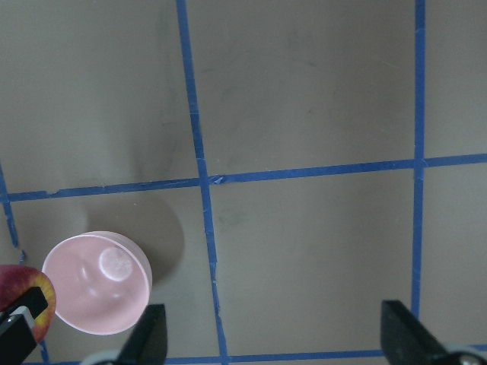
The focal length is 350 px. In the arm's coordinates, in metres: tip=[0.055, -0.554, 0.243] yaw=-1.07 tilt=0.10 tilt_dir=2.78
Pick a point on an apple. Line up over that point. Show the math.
Apple: pixel (17, 277)
Going straight down, the gripper lands at: (273, 198)
Gap right in the picture ≈ -0.211 m
Gap up in the picture ≈ -0.037 m
Picture right, in the arm's axes = (cos(yaw), sin(yaw)) = (cos(-1.07), sin(-1.07)) = (0.480, -0.877)
Picture up, in the arm's axes = (-sin(yaw), cos(yaw)) = (0.877, 0.480)
Move = gap right * picture right + gap up * picture up = -0.211 * (0.480, -0.877) + (-0.037) * (0.877, 0.480) = (-0.134, 0.167) m
Goal = tip + move = (0.055, -0.554) + (-0.134, 0.167) = (-0.079, -0.387) m
Distance to move = sqrt((-0.134)^2 + 0.167^2) = 0.214 m
Lined up before the move (within 0.02 m)? 0.214 >= 0.02, so no
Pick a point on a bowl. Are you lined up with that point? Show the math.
Bowl: pixel (99, 271)
Going straight down, the gripper lands at: (273, 198)
Gap right in the picture ≈ -0.216 m
Gap up in the picture ≈ -0.093 m
Picture right, in the arm's axes = (cos(yaw), sin(yaw)) = (cos(-1.07), sin(-1.07)) = (0.480, -0.877)
Picture up, in the arm's axes = (-sin(yaw), cos(yaw)) = (0.877, 0.480)
Move = gap right * picture right + gap up * picture up = -0.216 * (0.480, -0.877) + (-0.093) * (0.877, 0.480) = (-0.185, 0.145) m
Goal = tip + move = (0.055, -0.554) + (-0.185, 0.145) = (-0.130, -0.409) m
Distance to move = sqrt((-0.185)^2 + 0.145^2) = 0.235 m
Lined up (within 0.02 m)? 0.235 >= 0.02, so no
